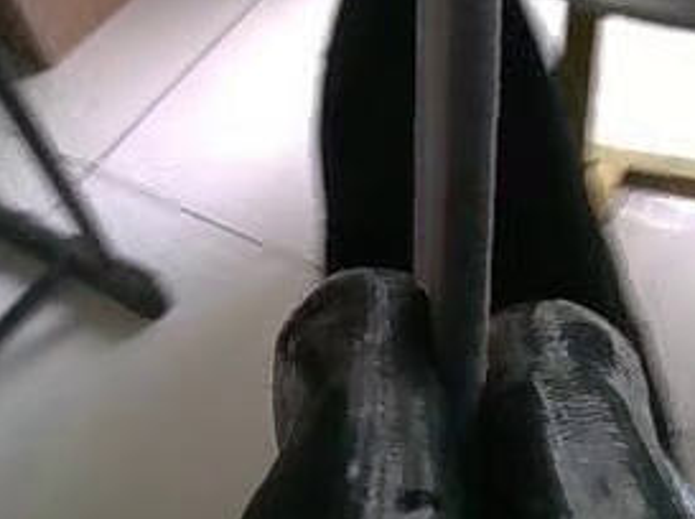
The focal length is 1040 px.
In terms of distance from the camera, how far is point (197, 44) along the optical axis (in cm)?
120.1

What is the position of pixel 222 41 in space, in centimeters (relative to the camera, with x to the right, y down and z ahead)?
(-14.8, -25.4, 119.6)

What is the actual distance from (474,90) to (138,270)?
35.10 inches

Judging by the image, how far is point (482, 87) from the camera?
0.276 feet

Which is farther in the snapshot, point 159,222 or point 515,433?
point 159,222

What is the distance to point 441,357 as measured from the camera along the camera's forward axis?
0.08m

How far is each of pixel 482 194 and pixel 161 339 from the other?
89.1 cm

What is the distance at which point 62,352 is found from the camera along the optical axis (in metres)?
0.96

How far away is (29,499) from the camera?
34.87 inches

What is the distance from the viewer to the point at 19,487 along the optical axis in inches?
35.15

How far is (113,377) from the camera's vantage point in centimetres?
93.8

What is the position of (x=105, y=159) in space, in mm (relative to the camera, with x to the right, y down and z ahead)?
(-265, -109, 1114)

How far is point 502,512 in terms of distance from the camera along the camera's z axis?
0.07 meters

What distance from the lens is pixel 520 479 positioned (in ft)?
0.22

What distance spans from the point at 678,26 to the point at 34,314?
679 mm

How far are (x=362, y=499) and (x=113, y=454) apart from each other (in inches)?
34.17

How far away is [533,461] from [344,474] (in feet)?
0.04

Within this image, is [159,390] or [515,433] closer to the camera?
[515,433]

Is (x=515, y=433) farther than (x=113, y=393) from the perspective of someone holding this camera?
No

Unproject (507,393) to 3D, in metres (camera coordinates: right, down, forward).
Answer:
(0.012, 0.010, 0.078)

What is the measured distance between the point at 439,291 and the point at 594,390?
1.5cm
